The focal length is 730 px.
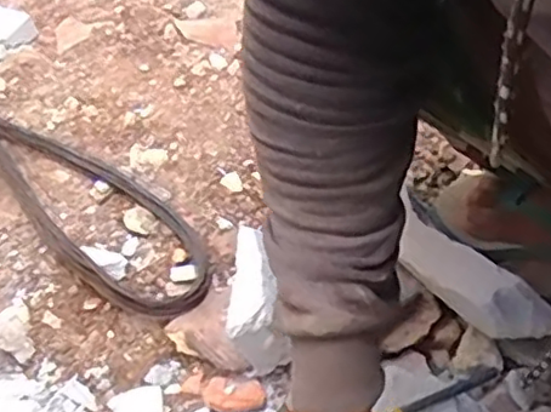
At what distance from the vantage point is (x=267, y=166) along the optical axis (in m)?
0.445

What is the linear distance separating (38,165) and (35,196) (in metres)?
0.048

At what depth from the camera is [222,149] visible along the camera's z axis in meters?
0.858

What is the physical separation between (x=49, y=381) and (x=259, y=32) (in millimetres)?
509

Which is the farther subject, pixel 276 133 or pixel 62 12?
pixel 62 12

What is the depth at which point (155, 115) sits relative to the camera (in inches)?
34.72

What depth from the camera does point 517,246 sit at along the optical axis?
727mm

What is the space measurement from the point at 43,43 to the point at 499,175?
61.5 cm

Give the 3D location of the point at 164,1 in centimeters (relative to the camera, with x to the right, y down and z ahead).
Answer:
(-15.5, -28.5, 102.8)

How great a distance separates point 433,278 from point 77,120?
0.475 metres

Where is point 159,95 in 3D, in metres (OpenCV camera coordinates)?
(-0.143, -0.137, 0.907)

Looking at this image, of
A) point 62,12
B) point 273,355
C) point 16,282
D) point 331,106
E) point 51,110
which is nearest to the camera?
point 331,106

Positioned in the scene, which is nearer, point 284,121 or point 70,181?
point 284,121

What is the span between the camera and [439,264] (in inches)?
25.73

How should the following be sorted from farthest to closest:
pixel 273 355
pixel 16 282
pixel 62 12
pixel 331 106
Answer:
pixel 62 12, pixel 16 282, pixel 273 355, pixel 331 106

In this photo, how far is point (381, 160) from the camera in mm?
447

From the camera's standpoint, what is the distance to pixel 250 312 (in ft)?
2.134

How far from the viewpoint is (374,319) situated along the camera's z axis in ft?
1.446

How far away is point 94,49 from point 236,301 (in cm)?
45.8

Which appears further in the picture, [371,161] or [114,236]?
[114,236]

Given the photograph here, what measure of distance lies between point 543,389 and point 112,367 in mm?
425

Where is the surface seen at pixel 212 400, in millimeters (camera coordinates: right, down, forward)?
(-59, 184, 690)

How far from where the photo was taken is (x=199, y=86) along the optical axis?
3.023 feet
